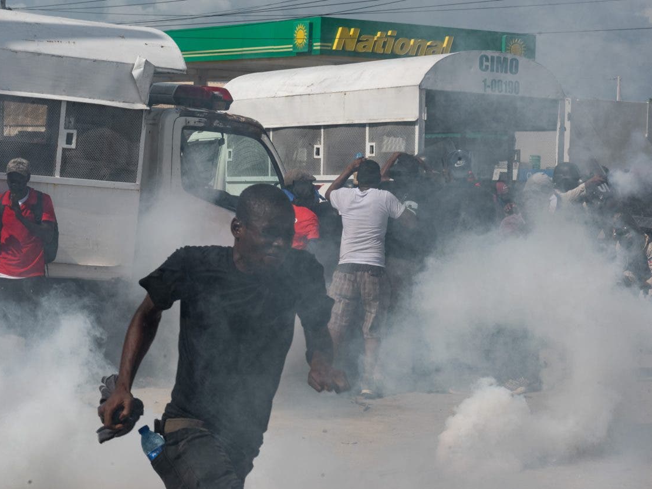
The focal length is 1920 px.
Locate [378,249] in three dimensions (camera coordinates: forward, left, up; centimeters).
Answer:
(1405, -39, -4)

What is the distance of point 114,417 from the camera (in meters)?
5.99

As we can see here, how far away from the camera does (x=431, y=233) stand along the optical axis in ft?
50.9

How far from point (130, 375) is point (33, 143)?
794 centimetres

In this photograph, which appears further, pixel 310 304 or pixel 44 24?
pixel 44 24

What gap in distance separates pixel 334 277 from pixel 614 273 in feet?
9.51

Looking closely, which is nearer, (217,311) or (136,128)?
(217,311)

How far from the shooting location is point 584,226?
16330 mm

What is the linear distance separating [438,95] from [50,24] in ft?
26.4

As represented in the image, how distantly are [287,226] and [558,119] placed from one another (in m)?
17.8

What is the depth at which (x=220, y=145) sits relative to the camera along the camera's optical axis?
15.4 meters

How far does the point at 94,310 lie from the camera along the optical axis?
14.4 metres

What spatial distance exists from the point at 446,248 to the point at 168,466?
9.69 meters

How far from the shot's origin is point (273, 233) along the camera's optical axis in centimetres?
626

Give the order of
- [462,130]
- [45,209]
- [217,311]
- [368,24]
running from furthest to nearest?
1. [368,24]
2. [462,130]
3. [45,209]
4. [217,311]

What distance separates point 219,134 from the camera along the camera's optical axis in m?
15.3

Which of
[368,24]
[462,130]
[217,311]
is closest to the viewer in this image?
[217,311]

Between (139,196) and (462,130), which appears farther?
(462,130)

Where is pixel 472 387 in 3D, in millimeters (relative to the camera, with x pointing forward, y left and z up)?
(14302, -1090, -1063)

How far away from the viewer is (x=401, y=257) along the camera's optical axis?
15.2 m

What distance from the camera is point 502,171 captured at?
1009 inches

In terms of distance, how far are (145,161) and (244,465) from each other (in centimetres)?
867

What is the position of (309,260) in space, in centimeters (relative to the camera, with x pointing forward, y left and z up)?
(657, 6, -6)
